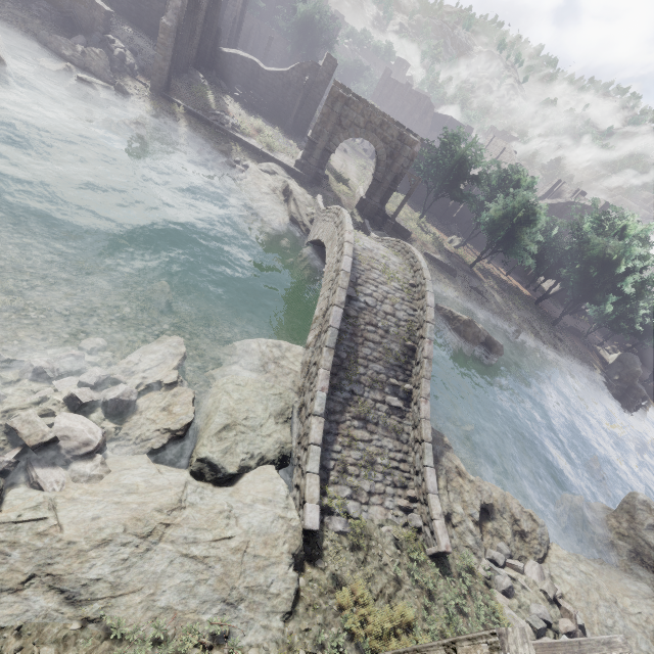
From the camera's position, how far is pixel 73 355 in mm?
7898

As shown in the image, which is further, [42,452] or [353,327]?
[353,327]

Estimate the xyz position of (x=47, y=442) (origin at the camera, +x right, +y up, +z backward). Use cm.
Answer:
(-520, -216, -609)

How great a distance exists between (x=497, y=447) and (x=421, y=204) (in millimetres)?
34348

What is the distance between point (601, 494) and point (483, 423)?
33.0ft

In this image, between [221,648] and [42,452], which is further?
[42,452]

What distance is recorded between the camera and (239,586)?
575cm

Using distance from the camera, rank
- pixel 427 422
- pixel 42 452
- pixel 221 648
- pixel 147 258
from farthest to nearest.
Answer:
pixel 147 258 > pixel 427 422 > pixel 42 452 > pixel 221 648

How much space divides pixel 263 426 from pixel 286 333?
6077 millimetres

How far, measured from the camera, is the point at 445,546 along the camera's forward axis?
8203mm

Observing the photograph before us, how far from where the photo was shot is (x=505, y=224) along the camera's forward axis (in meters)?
30.8

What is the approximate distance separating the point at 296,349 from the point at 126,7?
34199 millimetres

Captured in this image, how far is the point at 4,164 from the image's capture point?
1302 cm

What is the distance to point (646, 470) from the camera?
2856 centimetres

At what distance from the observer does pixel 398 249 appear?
54.7ft

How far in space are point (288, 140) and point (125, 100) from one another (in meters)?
13.2

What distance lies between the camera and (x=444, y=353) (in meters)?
21.9

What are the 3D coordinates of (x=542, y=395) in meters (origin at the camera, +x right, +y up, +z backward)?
(17.25, -5.53, -26.22)

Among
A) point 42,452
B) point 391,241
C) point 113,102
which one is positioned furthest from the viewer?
point 113,102

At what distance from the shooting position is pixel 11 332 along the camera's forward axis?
26.3ft

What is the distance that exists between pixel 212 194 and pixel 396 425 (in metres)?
16.9

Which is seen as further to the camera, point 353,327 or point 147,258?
point 147,258

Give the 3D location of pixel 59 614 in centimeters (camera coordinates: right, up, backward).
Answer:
(-378, -407, -463)
